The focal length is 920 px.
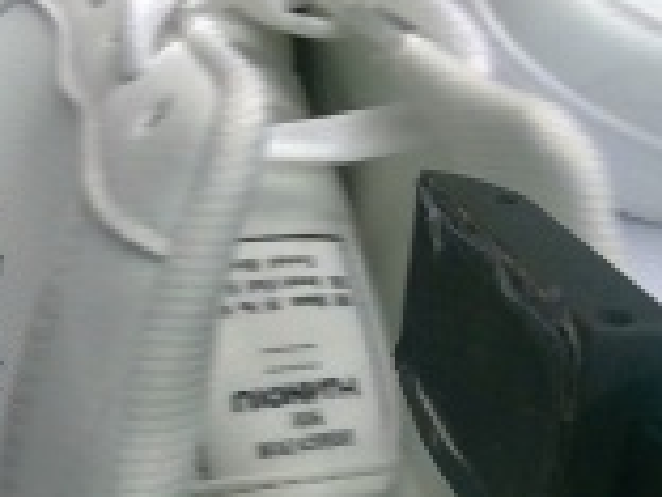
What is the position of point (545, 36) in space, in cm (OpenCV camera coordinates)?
(5.7, -5.9, 27.3)

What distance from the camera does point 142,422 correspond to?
0.099 meters

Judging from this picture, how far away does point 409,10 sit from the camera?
5.80 inches

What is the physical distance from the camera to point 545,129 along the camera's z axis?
11.1 cm

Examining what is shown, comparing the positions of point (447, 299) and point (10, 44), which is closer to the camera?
point (447, 299)

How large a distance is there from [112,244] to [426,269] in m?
0.035

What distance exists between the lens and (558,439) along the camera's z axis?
0.084 metres

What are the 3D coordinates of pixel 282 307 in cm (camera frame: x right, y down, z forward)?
(-0.8, 1.0, 15.2)

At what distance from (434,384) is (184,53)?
0.170 ft

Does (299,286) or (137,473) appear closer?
(137,473)

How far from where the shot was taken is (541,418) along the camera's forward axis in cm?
8.6

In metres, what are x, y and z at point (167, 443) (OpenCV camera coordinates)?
(-0.018, 0.022, 0.101)

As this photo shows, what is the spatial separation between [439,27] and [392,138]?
1.9cm

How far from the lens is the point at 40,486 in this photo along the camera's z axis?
4.11 inches

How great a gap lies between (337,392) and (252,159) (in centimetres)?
5.9

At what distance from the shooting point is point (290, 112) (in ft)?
0.560

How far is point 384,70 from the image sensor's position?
0.151 meters

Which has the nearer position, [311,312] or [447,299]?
[447,299]

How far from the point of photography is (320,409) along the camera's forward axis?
148 millimetres

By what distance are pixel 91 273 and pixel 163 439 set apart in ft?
0.069

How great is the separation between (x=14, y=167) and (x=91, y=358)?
0.055 metres
